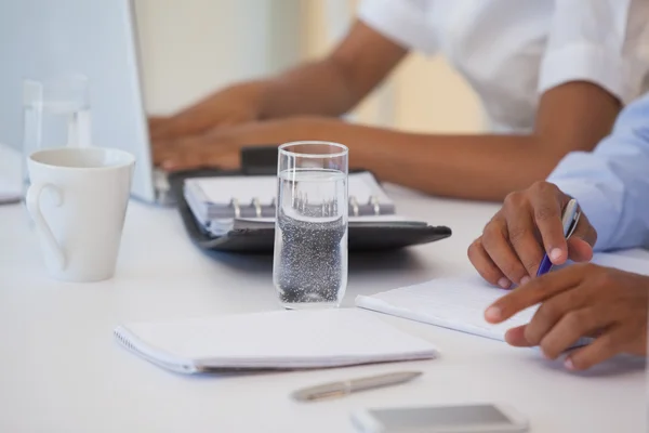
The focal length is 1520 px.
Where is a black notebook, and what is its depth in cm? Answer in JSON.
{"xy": [254, 211], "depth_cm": 144.1}
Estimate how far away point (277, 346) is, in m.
1.13
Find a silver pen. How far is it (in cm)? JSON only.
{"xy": [353, 385], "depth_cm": 108.6}
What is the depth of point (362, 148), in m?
1.72
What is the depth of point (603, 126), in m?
1.76
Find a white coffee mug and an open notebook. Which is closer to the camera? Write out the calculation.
White coffee mug: at (79, 209), depth ≈ 129.5 cm
Open notebook: at (273, 341), depth ≈ 113.6 cm
Comparison: 113.6 < 129.5
Answer: open notebook
